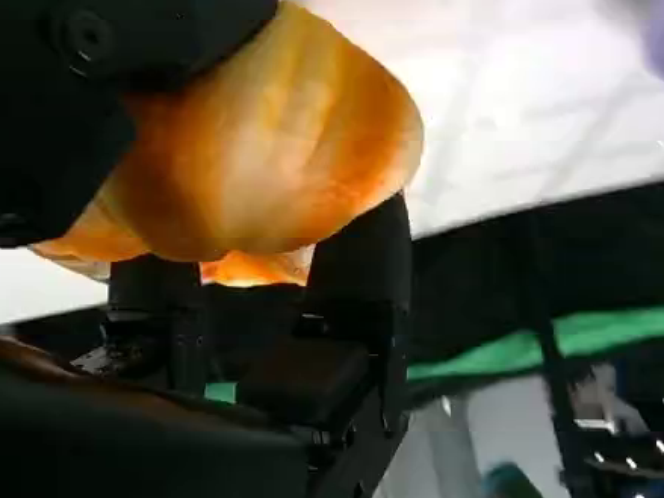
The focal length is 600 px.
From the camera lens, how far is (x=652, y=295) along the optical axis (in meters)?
0.780

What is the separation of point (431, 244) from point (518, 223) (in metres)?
0.114

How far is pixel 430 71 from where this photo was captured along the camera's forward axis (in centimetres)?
25.9

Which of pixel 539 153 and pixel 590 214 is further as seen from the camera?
pixel 590 214

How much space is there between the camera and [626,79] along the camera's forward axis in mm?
298

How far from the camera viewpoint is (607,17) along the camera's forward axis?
0.241m

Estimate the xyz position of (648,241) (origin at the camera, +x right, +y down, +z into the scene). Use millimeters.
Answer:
(415, -9, 793)

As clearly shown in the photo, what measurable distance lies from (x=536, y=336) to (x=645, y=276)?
164mm

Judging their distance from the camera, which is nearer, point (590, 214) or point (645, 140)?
point (645, 140)

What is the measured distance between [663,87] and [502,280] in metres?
0.480

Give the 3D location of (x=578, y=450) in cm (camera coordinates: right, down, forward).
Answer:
(30.7, 25.2, 73.1)

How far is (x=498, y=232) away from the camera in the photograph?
0.784 meters

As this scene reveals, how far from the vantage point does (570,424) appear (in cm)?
74.1

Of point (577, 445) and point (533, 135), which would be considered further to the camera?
point (577, 445)

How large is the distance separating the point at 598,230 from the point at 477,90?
585mm

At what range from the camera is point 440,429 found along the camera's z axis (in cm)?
138.8

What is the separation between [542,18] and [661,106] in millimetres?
147

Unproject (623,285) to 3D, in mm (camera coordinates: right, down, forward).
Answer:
(380, 48, 782)

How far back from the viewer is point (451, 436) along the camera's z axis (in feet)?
4.505

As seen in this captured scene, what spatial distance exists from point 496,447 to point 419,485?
0.664 feet

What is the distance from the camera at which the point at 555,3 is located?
0.226 m
